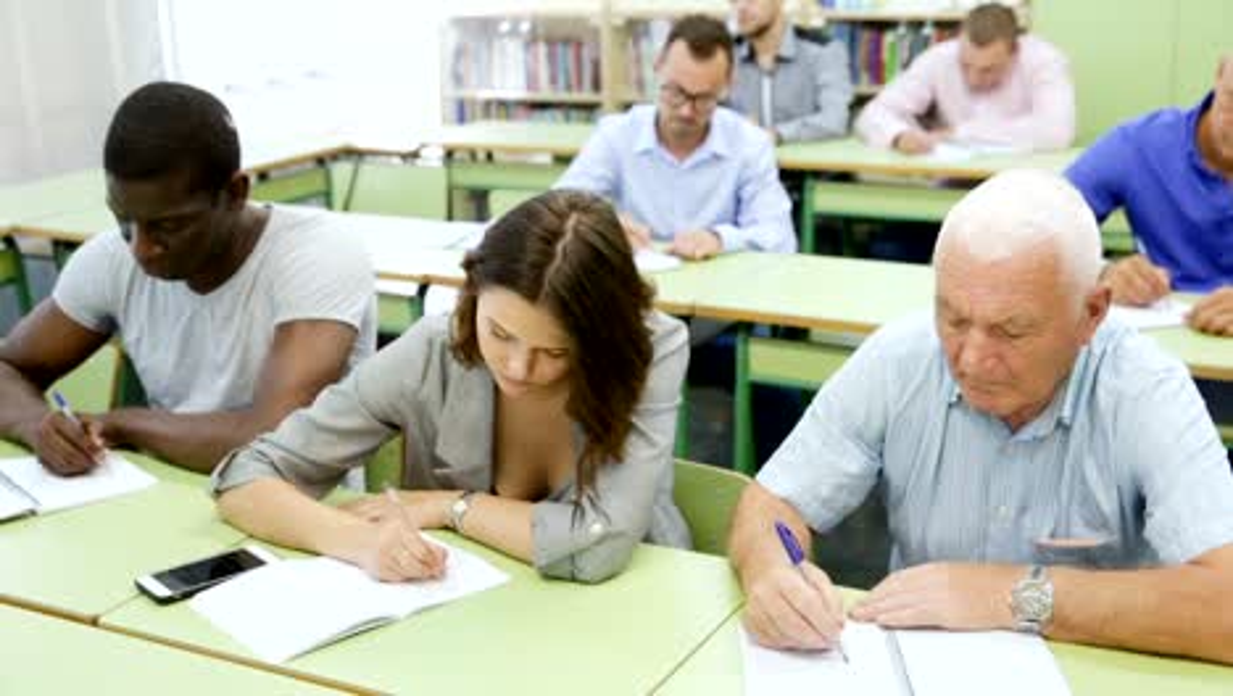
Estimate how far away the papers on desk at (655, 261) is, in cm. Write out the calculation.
Edges: (634, 260), (681, 260)
Physical size across the line of sight ≈ 13.3 cm
Size in pixels = 681 − 634 = 47 px
Focal length ≈ 1320 px
Depth = focal length × physical size / size in pixels = 1320 × 13.3 / 47 = 373.5 cm
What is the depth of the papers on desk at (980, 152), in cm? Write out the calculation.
Edges: (926, 151), (1023, 151)
Physical size across the line of sight ≈ 38.4 cm
Size in pixels = 1023 − 926 = 97 px
Depth = focal length × physical size / size in pixels = 1320 × 38.4 / 97 = 522.6 cm
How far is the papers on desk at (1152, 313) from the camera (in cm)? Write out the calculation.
Edges: (1112, 313), (1190, 304)
Physical size across the line of sight ≈ 18.3 cm
Size in pixels = √((1190 − 1112)² + (313 − 304)²) = 79 px
Depth = focal length × physical size / size in pixels = 1320 × 18.3 / 79 = 305.8 cm
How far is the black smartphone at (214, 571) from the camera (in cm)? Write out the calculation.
Edges: (141, 593), (273, 554)
Physical size across the line of sight ≈ 19.5 cm
Size in pixels = √((273 − 141)² + (593 − 554)²) = 138 px
Depth = focal length × physical size / size in pixels = 1320 × 19.5 / 138 = 186.5 cm
